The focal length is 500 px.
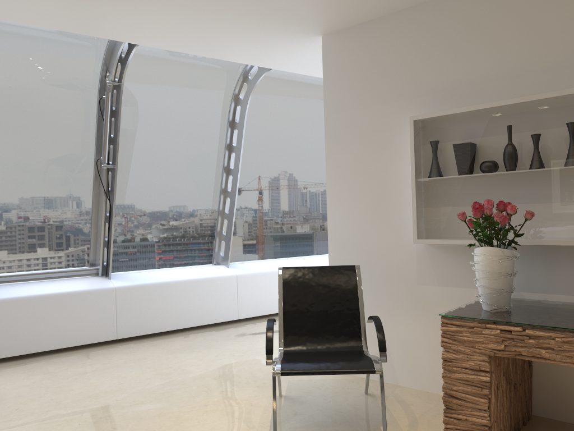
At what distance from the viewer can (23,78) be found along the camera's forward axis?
4920 millimetres

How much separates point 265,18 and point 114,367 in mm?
3354

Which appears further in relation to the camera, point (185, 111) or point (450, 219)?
point (185, 111)

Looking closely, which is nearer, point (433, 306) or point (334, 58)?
point (433, 306)

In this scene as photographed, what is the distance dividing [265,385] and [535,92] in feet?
9.47

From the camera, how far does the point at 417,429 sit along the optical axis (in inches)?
121

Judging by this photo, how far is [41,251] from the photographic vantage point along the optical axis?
546 cm

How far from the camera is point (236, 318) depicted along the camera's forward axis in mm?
6364

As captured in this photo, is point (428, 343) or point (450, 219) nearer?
point (450, 219)

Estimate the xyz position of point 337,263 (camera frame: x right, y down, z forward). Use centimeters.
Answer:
(43, 41, 425)

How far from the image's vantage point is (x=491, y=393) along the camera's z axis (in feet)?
8.79

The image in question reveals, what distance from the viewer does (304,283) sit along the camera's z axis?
372 centimetres

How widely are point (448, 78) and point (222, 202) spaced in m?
3.70

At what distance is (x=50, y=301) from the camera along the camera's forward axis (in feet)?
16.7

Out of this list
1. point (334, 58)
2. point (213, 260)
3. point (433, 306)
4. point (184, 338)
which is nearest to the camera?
point (433, 306)

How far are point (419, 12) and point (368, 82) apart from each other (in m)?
0.63

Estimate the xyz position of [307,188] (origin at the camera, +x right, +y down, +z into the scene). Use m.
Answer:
(0.30, -0.40, 7.37)

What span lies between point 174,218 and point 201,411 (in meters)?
3.20

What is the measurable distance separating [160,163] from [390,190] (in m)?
3.15

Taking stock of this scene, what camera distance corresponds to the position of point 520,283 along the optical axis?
10.8ft

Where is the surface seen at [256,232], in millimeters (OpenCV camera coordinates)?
(-433, 242, 7049)

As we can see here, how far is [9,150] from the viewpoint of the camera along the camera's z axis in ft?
16.5

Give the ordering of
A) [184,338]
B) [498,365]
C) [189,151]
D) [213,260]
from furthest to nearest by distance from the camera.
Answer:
[213,260], [189,151], [184,338], [498,365]
